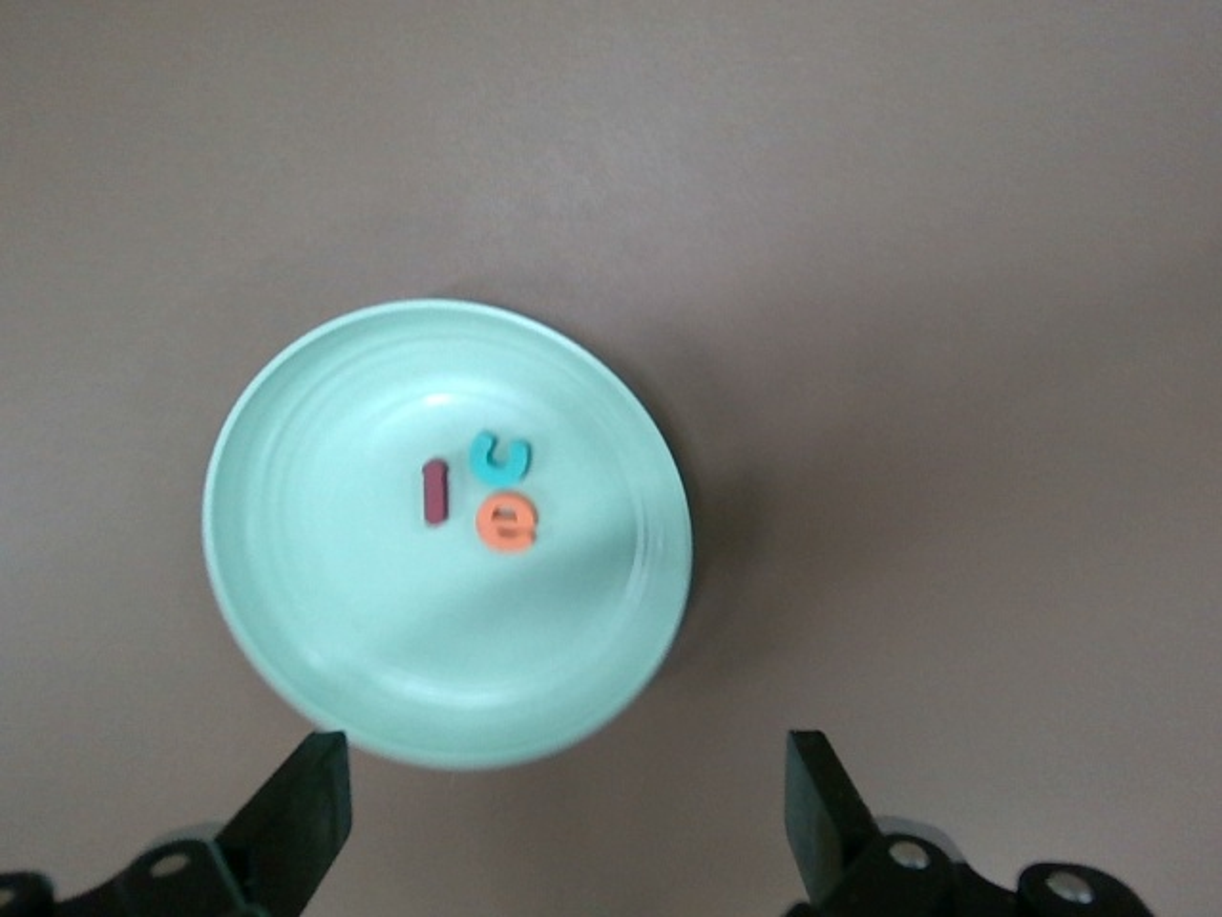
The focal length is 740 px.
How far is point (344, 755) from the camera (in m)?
0.15
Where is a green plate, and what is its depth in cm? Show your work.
Position in the image: (308, 631)
Endpoints: (203, 534), (692, 534)
Span in the image = 692 - 203 = 489 px
Physical span ≈ 19.6 cm
Depth = focal length × physical span / span in the image = 740 × 19.6 / 489 = 29.7 cm
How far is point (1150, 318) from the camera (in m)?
0.30
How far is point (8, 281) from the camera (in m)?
0.30
